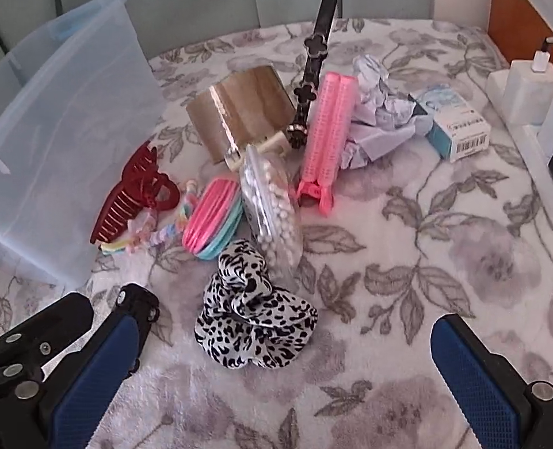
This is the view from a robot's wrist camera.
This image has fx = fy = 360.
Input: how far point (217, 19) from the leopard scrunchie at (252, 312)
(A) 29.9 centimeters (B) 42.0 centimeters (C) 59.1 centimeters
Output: B
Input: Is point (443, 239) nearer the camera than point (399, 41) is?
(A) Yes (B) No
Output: A
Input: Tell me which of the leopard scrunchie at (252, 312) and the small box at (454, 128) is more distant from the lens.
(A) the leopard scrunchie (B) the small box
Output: B
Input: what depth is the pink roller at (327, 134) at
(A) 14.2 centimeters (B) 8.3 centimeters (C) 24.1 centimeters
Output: C
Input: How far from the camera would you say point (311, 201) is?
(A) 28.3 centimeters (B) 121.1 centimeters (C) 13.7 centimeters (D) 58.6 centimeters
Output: A
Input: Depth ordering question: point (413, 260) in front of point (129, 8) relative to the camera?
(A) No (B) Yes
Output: B
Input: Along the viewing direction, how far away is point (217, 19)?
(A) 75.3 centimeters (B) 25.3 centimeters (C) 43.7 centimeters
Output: C
